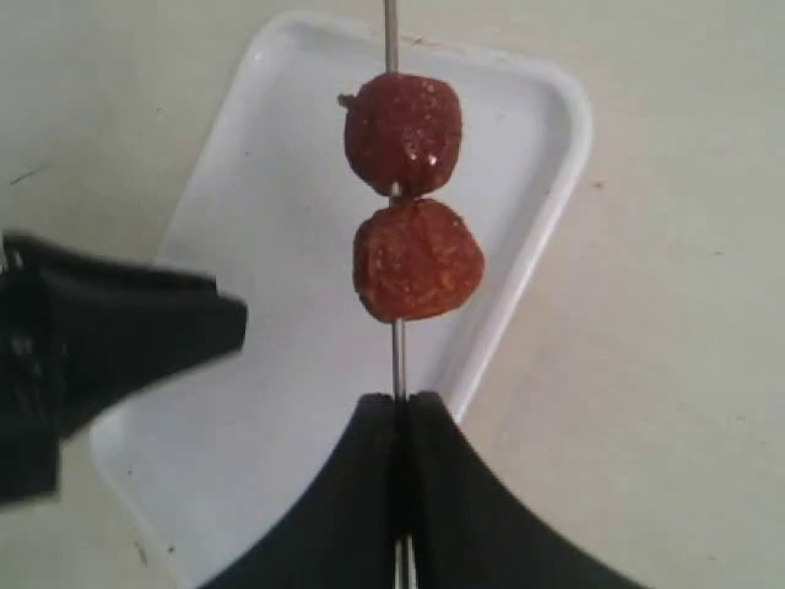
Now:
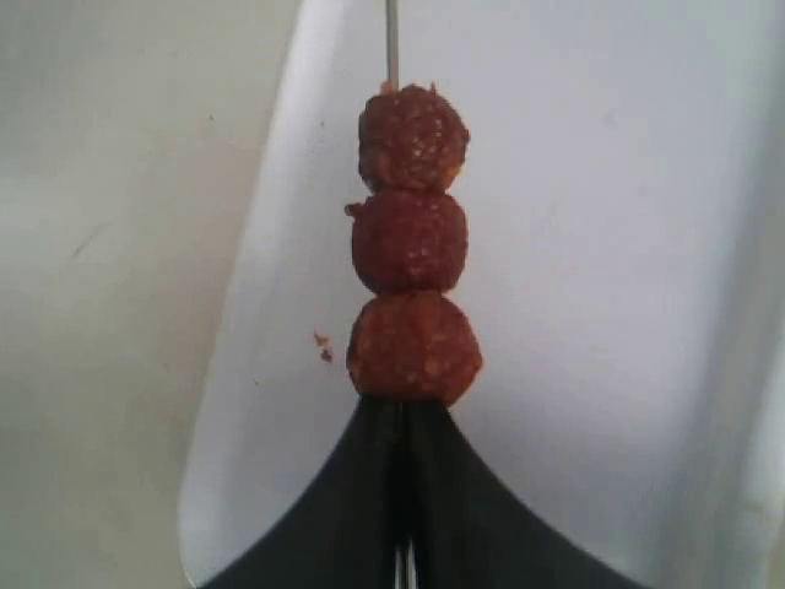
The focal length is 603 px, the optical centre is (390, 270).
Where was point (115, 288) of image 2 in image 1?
[53, 224]
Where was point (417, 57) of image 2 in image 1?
[323, 134]
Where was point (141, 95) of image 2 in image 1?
[103, 60]
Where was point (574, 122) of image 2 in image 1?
hidden
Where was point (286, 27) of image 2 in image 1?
[237, 62]
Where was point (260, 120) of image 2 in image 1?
[203, 129]
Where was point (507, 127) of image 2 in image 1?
[365, 208]
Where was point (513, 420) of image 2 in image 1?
[327, 394]
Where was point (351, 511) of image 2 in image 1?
on the gripper
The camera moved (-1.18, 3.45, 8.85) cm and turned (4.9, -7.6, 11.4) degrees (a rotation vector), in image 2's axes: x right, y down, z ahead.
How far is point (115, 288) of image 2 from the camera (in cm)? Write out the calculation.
In image 1: (53, 224)
Lens distortion: small
Without the rotation = (53, 224) rotated by (-4.9, 7.6, -11.4) degrees = (153, 332)
Parallax in y = 332 - 288 = 44 px
Pixels from centre = 332 - 270 = 62 px
Depth = (focal length · move down - pixels from centre · move ahead) / parallax = (603 · 3.45 - 62 · 8.85) / 44 = (2080.35 - 548.7) / 44 = 1531.65 / 44 = 34.8 cm
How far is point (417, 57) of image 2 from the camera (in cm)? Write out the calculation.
In image 1: (323, 134)
Lens distortion: small
Without the rotation = (323, 134) rotated by (-4.9, 7.6, -11.4) degrees = (383, 196)
Parallax in y = 196 - 57 = 139 px
Pixels from centre = 196 - 270 = -74 px
Depth = (focal length · move down - pixels from centre · move ahead) / parallax = (603 · 3.45 - (-74) · 8.85) / 139 = (2080.35 - (-654.9)) / 139 = 2735.25 / 139 = 19.7 cm
